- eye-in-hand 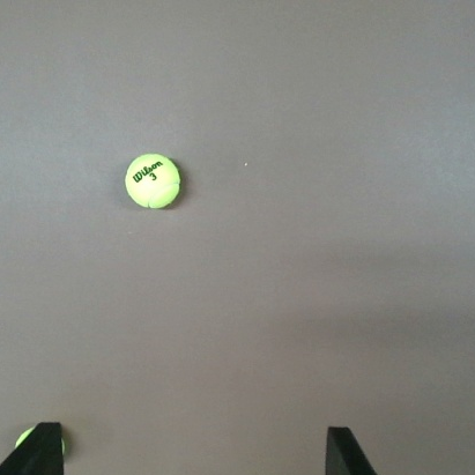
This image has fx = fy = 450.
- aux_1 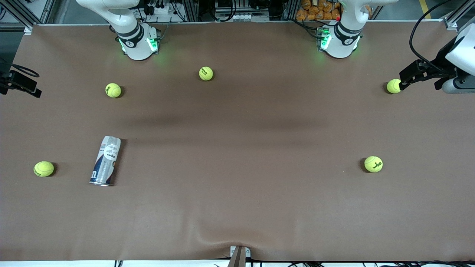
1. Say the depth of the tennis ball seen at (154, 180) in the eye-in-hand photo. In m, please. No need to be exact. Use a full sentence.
In camera coordinates, the tennis ball seen at (154, 180) in the eye-in-hand photo has a depth of 0.56 m.
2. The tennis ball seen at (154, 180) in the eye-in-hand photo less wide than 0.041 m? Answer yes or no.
no
